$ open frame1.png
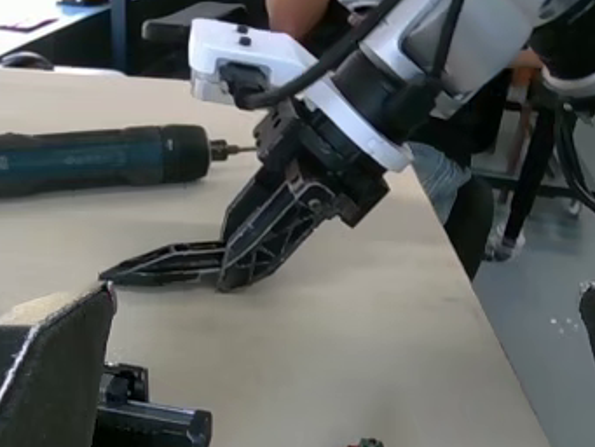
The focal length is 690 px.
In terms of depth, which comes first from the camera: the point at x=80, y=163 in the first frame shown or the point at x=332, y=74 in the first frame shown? The point at x=332, y=74 in the first frame shown
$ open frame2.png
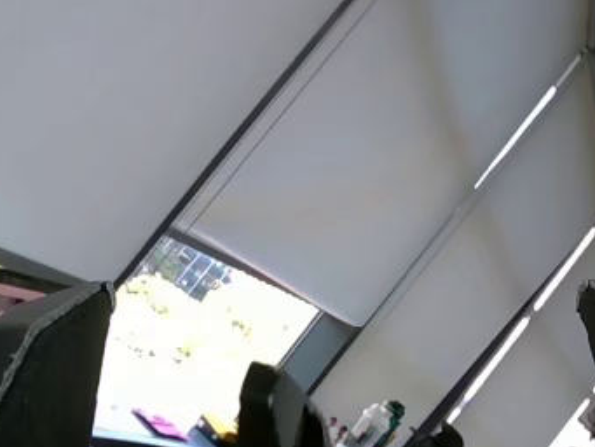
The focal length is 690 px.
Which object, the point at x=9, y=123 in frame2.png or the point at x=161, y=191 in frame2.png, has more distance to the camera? The point at x=161, y=191 in frame2.png
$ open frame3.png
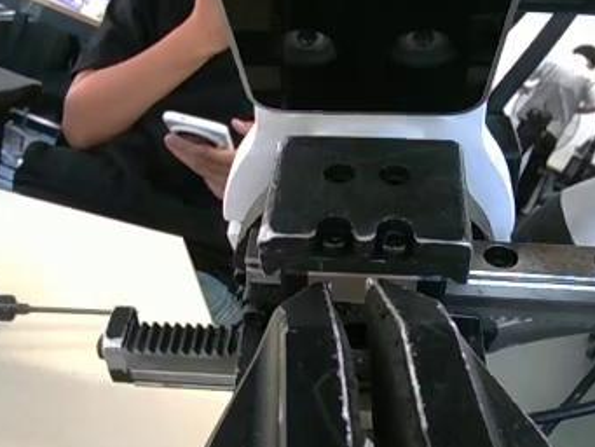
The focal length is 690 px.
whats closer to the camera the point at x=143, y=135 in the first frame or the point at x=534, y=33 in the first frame The point at x=534, y=33 in the first frame
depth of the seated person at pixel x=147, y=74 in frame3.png Around 932mm
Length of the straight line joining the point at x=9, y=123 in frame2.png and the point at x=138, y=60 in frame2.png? Around 214mm
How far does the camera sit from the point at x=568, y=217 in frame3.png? Around 283mm
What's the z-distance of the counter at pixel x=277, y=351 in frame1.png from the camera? Around 322mm
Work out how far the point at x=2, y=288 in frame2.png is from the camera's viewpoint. Around 783mm
